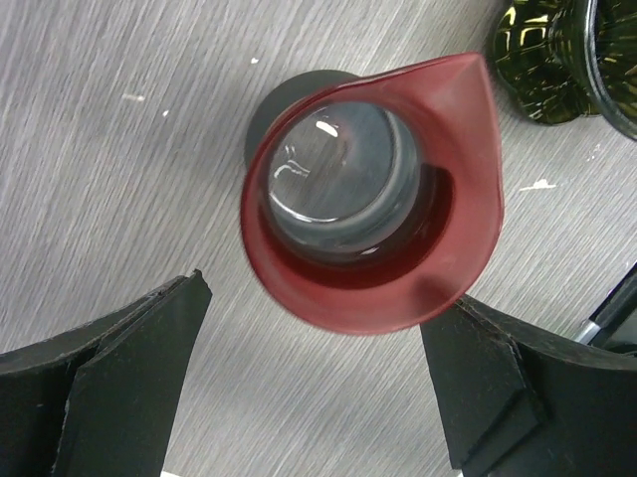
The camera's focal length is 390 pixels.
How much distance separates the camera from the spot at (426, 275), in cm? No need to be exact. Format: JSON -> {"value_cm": 10}
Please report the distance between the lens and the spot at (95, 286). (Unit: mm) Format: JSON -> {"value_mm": 240}
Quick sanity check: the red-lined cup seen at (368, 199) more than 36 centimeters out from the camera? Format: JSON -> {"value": false}
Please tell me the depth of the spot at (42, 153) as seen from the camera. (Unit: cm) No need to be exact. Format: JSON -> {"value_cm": 21}
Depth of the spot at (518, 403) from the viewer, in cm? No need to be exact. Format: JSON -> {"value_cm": 8}
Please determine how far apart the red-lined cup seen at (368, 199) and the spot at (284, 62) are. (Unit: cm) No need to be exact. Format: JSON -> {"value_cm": 9}
